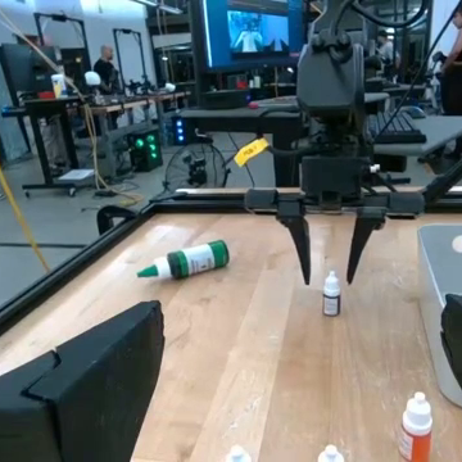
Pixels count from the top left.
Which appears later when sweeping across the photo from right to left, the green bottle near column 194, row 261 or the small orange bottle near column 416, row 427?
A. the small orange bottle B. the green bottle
B
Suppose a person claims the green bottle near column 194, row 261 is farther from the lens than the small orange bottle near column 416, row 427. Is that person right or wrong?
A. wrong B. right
B
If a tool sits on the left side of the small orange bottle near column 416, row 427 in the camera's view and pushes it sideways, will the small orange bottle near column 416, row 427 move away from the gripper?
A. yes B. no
A
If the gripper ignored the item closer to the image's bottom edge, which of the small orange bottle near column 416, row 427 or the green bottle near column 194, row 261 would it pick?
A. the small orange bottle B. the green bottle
B
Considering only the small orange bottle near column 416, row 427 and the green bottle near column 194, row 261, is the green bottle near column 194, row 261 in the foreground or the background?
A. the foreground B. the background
B
